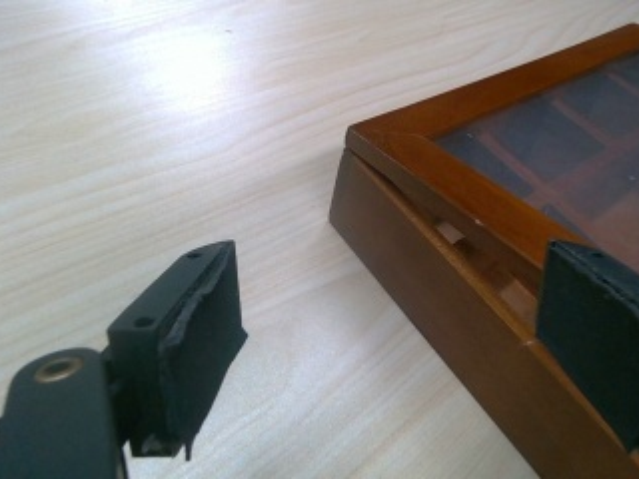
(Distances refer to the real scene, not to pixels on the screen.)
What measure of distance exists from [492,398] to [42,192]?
0.229 meters

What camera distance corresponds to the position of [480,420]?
182mm

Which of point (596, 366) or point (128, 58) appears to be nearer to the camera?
point (596, 366)

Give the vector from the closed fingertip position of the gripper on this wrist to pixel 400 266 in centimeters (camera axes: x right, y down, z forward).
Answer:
(2.0, 0.5, 8.4)

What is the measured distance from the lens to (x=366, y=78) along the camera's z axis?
12.19 inches

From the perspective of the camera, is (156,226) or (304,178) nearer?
(156,226)

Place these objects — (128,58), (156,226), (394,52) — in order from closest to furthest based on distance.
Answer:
(156,226), (128,58), (394,52)

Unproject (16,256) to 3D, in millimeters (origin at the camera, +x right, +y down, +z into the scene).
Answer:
(-132, 7, 198)

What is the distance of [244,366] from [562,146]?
0.605ft

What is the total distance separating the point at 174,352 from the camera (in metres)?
0.068

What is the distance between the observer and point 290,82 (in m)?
0.295

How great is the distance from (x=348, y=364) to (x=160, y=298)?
12.9cm

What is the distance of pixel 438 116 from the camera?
20.6cm

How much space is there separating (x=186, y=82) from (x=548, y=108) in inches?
8.53

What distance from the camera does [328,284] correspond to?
20.9cm

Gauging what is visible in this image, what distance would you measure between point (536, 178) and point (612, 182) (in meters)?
0.042

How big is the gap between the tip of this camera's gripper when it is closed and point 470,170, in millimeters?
88

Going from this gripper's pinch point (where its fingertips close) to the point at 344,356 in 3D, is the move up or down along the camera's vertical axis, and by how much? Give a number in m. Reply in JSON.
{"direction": "down", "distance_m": 0.044}

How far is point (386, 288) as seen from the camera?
0.688ft

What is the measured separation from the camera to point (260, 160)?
0.250m

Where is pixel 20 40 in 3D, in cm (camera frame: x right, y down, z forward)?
(-18.7, -12.5, 28.3)

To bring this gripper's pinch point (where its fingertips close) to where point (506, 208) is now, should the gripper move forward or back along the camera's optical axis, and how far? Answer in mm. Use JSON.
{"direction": "forward", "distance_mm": 49}

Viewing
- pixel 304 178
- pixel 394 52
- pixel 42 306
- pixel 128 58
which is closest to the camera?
pixel 42 306

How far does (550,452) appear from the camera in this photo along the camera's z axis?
162mm

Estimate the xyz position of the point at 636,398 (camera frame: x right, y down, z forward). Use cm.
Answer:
(5.0, 2.5, 6.5)

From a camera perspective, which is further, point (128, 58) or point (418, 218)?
point (128, 58)
